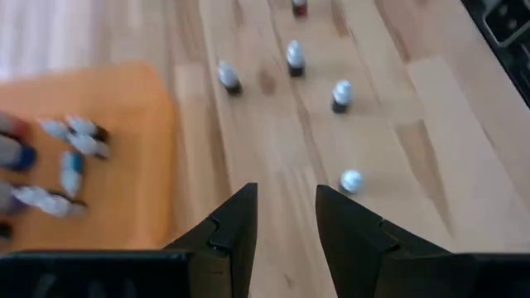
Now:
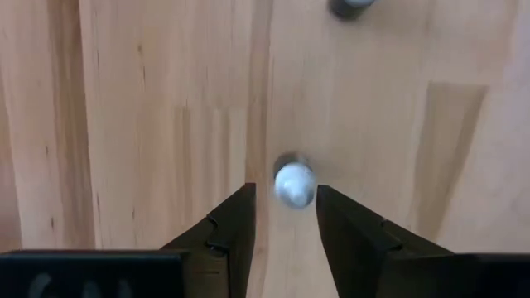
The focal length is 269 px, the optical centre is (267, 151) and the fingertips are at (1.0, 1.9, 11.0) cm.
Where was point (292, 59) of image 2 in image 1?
[325, 137]
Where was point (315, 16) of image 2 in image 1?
[328, 116]
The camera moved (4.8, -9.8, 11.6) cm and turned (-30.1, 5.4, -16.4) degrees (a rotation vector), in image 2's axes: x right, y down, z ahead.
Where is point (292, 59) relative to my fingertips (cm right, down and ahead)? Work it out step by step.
Same point in image 1: (325, 137)
Lens distortion: small
With the camera's turn undone = (325, 137) rotated by (30.1, -5.4, 16.4) degrees = (330, -2)
Shift in y = -2 − 59 = -61 px
Pixels from centre = -2 − 151 = -153 px
Depth = (focal length × move down − pixels from centre × move ahead) ÷ shift = (269 × (-9.8) − (-153) × 11.6) ÷ (-61) = (-2636.2 − (-1774.8)) ÷ (-61) = -861.4 ÷ (-61) = 14.1 cm
Right of the camera = (x − centre x) × depth ÷ focal length = (292 − 267) × 14.1 ÷ 269 = 1.3 cm
Down from the camera = (y − centre y) × depth ÷ focal length = (59 − 151) × 14.1 ÷ 269 = -4.8 cm
Offset = (right, down, depth) − fingertips = (1.3, -4.8, 14.1) − (1.0, 1.9, 11.0) = (0.3, -6.7, 3.1) cm
Between the fingers? no
